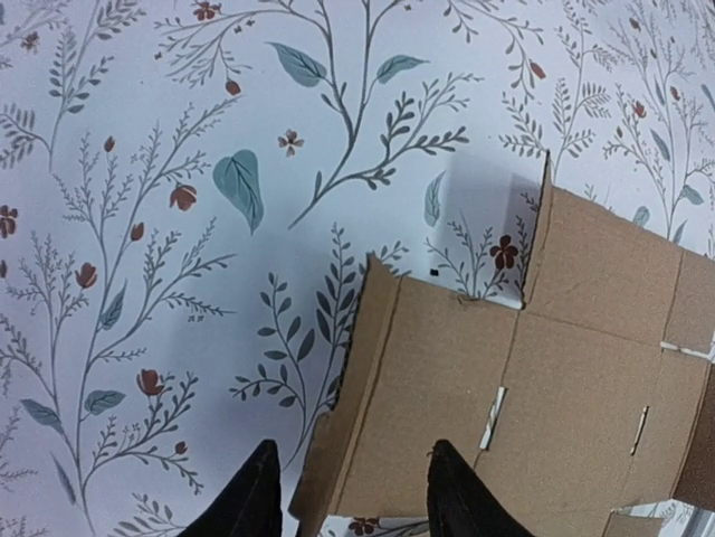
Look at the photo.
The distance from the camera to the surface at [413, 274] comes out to 15 centimeters.
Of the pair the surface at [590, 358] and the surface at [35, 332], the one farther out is the surface at [590, 358].
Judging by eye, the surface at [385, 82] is 16 centimeters from the camera.
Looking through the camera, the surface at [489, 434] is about 15 centimeters away.
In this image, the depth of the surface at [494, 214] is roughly 16 centimeters.
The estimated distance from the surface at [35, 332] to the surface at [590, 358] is 26 centimeters.
